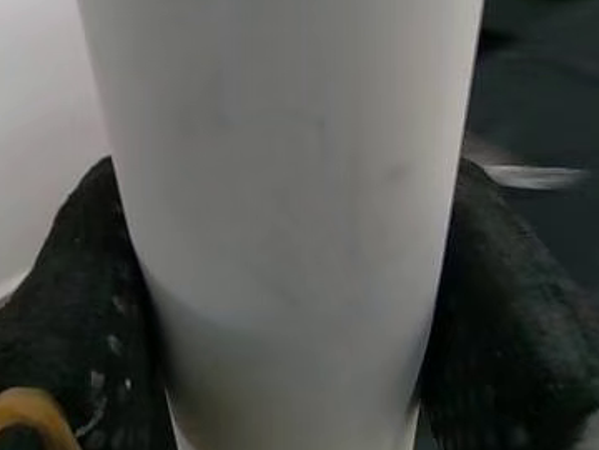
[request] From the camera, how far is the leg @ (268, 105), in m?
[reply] 0.05 m.
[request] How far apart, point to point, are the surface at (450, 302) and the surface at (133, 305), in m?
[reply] 0.03 m.
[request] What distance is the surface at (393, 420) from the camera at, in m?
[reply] 0.08 m.
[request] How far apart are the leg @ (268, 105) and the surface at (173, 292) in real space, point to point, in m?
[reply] 0.02 m.
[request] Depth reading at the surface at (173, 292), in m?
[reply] 0.07 m.
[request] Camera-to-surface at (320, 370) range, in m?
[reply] 0.07 m.
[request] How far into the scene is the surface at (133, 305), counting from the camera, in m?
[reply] 0.07 m.
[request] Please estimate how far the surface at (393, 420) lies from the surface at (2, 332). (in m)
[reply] 0.05 m.
